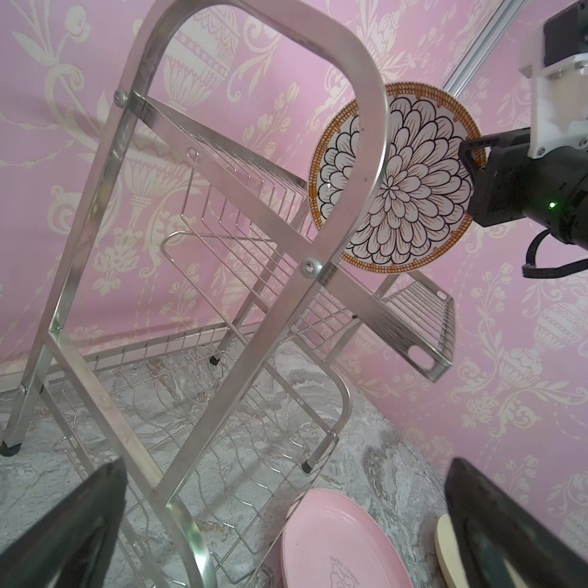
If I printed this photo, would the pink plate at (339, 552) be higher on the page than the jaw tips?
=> No
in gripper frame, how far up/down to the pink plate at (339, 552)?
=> Down: 401 mm
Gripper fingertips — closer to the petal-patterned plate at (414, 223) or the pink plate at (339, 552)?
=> The petal-patterned plate
